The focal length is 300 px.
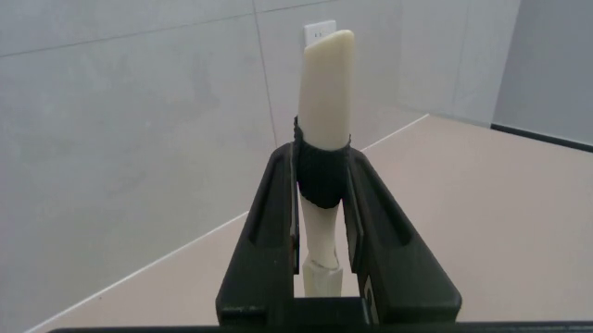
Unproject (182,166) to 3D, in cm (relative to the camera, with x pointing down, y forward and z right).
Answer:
(-0.8, 48.7, -18.1)

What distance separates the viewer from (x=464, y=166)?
662 mm

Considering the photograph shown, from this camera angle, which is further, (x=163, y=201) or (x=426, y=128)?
(x=426, y=128)

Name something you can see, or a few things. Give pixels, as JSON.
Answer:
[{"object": "utensil", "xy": [326, 102]}]

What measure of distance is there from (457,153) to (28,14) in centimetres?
77.4

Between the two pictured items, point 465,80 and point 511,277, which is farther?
point 465,80

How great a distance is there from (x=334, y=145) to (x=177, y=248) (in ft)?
1.707

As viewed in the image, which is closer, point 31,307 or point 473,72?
point 31,307

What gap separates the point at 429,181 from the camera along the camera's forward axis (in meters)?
0.624

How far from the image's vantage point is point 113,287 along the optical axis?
1.606 ft

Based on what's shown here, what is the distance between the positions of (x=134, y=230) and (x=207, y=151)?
0.554ft

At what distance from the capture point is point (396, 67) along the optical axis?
2.377 ft

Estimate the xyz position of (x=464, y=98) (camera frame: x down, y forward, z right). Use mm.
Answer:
(-247, 1026, 577)

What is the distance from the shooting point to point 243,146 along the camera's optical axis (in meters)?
0.545

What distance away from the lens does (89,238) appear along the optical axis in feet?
1.446

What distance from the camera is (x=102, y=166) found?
415mm

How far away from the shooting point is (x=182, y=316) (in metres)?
0.435

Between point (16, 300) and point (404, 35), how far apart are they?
84.9 centimetres
